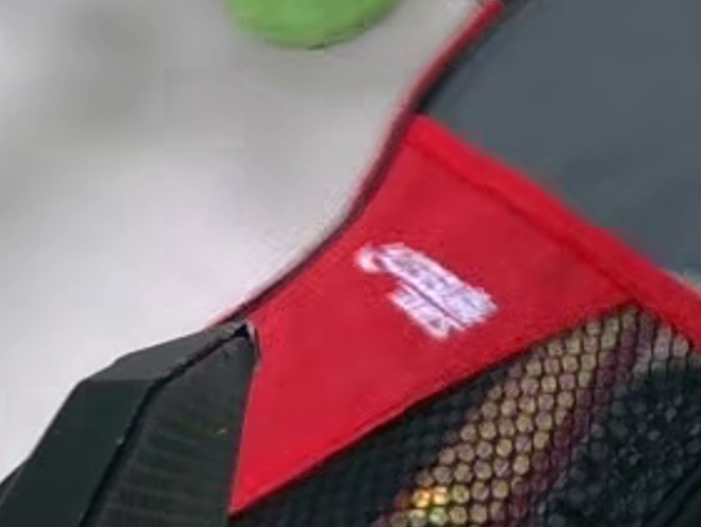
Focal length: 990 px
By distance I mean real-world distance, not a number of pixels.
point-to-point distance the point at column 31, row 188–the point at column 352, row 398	5 inches
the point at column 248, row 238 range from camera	11 inches
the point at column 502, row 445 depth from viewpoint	8 inches
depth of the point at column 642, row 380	8 inches
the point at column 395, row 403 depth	9 inches
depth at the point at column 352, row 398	9 inches
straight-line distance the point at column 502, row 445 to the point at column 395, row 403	1 inch
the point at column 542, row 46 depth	11 inches
